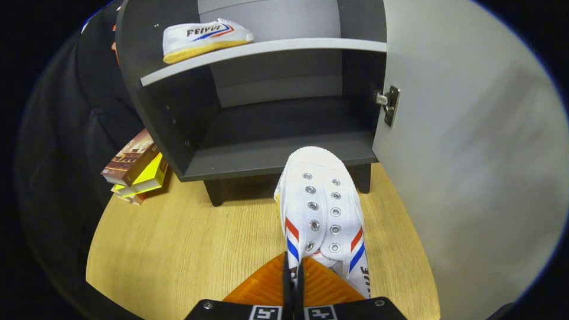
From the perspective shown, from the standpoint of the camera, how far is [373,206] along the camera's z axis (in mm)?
352

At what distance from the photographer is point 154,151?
47.6 cm

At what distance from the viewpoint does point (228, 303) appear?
61 millimetres

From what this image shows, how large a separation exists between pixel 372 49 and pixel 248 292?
0.283 meters

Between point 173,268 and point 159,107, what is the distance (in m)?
0.343

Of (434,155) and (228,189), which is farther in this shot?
(228,189)

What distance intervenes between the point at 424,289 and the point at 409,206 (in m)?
0.196

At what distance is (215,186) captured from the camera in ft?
1.268

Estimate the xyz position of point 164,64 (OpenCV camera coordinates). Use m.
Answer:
(-0.203, -0.191, 0.240)

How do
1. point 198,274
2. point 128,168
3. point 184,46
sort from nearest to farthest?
point 184,46 < point 198,274 < point 128,168

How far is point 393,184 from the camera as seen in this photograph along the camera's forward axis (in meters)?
0.237

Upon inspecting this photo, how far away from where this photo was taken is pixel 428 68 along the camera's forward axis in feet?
0.377

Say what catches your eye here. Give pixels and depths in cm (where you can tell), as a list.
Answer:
- cabinet door [466,150]
- dark grey shoe cabinet [272,157]: 32.8 cm
- white canvas shoe [321,209]
- light wooden floor [188,244]: 32.8 cm

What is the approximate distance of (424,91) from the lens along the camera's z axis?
135 mm

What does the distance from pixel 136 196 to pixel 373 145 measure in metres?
0.599

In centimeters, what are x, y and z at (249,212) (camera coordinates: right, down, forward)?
(-7.3, 12.3, 38.4)

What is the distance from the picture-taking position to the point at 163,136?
0.868 feet

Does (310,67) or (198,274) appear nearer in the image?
(198,274)
